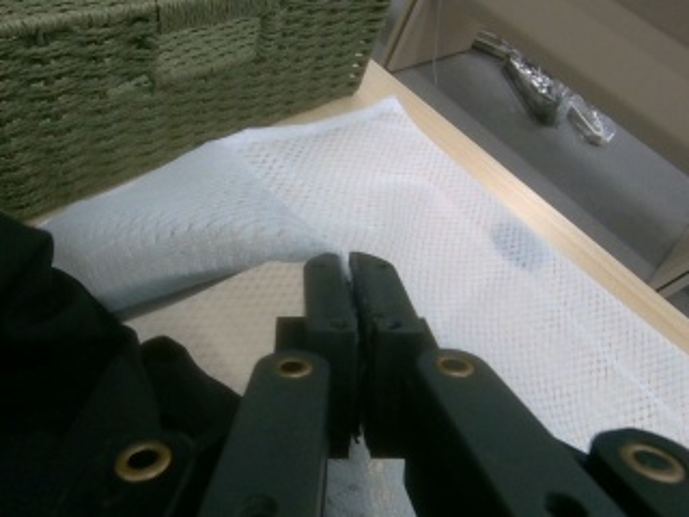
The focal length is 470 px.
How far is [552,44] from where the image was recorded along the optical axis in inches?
54.84

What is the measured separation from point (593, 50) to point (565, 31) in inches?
3.67

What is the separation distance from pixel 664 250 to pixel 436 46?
113.3 cm

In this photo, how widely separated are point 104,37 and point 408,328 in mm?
235

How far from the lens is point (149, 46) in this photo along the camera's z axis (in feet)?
0.830

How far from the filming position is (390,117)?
434 mm

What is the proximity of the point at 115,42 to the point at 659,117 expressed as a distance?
1466mm

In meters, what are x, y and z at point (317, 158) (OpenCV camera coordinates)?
(-0.022, -0.080, 0.373)

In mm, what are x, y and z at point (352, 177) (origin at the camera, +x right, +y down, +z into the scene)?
(5, -64, 374)

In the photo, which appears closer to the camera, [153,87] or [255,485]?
[255,485]

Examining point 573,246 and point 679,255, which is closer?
point 573,246

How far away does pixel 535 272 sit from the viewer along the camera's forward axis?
1.249 feet

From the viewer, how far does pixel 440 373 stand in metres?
0.072

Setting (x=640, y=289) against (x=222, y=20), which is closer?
(x=222, y=20)

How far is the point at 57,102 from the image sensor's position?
0.233m

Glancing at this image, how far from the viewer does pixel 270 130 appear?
0.374 metres

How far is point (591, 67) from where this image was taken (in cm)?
136.6

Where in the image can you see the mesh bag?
(446,216)
